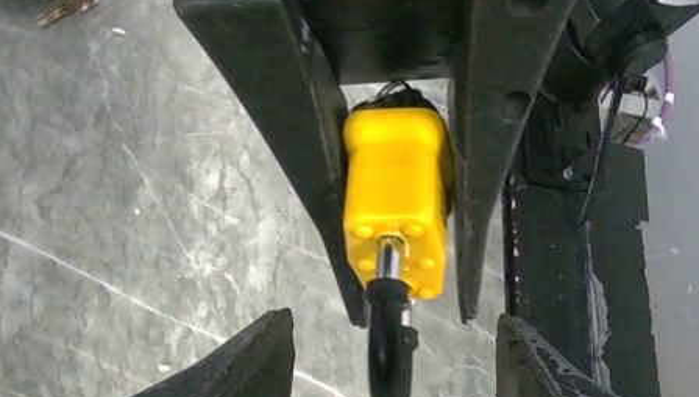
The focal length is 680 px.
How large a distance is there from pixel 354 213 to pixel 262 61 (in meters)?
0.043

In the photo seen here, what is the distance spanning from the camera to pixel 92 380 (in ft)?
1.289

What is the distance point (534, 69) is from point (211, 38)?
0.231 ft

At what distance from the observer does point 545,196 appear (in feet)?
1.677

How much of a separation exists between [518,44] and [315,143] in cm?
5.5

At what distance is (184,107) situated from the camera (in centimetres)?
47.0

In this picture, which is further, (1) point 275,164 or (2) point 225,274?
(1) point 275,164

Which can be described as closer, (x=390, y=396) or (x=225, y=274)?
(x=390, y=396)

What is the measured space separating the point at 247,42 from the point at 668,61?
0.550 meters

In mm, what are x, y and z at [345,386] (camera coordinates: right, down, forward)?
(-2, 119, 424)

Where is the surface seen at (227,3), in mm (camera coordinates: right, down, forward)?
(-23, -36, 133)

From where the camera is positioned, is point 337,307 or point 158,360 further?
point 337,307

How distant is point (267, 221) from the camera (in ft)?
1.489

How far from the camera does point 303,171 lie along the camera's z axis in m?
0.178

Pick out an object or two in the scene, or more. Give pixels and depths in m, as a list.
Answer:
- small key (69,3): 0.474 m

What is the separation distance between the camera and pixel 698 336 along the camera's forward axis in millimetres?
497

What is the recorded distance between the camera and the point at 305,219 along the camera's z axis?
0.460 metres

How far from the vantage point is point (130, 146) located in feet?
1.480
